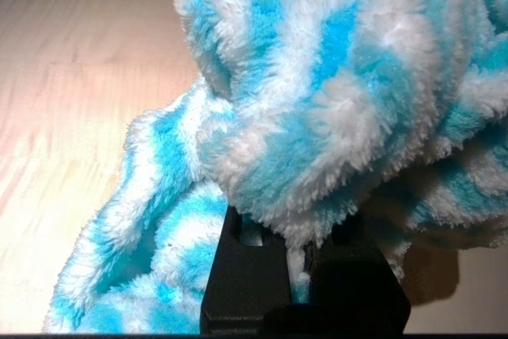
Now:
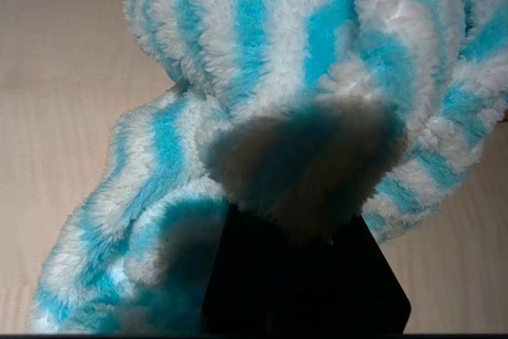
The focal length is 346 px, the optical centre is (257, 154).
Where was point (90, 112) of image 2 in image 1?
[152, 76]
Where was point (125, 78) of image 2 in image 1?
[175, 60]
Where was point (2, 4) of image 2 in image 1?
[120, 20]
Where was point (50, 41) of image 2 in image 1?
[140, 39]
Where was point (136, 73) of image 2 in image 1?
[182, 58]
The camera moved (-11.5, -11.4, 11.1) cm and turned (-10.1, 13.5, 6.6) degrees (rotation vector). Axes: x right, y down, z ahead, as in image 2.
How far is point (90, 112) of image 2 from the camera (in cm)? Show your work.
Same point in image 1: (152, 76)
Lens distortion: small
Corrected for the turn = (152, 76) rotated by (10.1, -13.5, -6.6) degrees = (30, 15)
Disparity in y = 15 - 112 = -97 px
Pixels from centre = 15 - 154 = -139 px
Depth = (focal length × move down - pixels from centre × move ahead) / disparity = (346 × (-11.4) - (-139) × 11.1) / (-97) = (-3944.4 - (-1542.9)) / (-97) = -2401.5 / (-97) = 24.8 cm
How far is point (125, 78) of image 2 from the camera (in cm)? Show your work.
Same point in image 1: (175, 60)
Lens distortion: small
Corrected for the turn = (175, 60) rotated by (10.1, -13.5, -6.6) degrees = (56, -6)
Disparity in y = -6 - 78 = -84 px
Pixels from centre = -6 - 154 = -160 px
Depth = (focal length × move down - pixels from centre × move ahead) / disparity = (346 × (-11.4) - (-160) × 11.1) / (-84) = (-3944.4 - (-1776)) / (-84) = -2168.4 / (-84) = 25.8 cm
